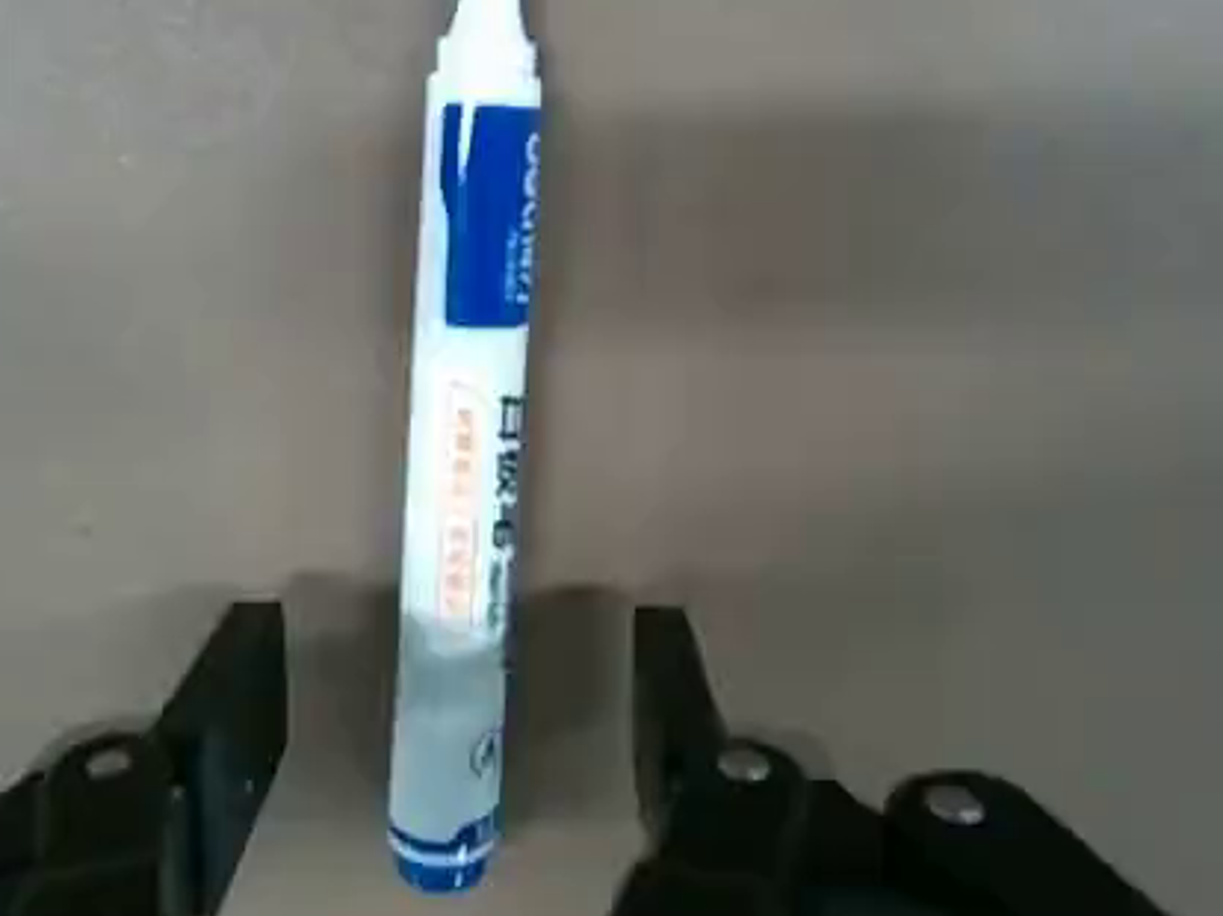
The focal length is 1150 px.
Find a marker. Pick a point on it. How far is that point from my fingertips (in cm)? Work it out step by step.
Where the fingertips would meet: at (461, 660), depth ≈ 15.6 cm
Marker: at (480, 93), depth ≈ 14.2 cm
Forward = object depth - fingertip depth = 14.2 - 15.6 = -1.4 cm
Right of the fingertips ≈ 0.3 cm
Down from the fingertips ≈ -7.5 cm
Distance = √(forward² + right² + down²) = √((-1.4)² + 0.3² + (-7.5)²) = 7.6 cm
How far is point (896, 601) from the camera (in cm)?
16.1
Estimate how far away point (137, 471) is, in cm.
16.0
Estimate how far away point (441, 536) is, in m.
0.149
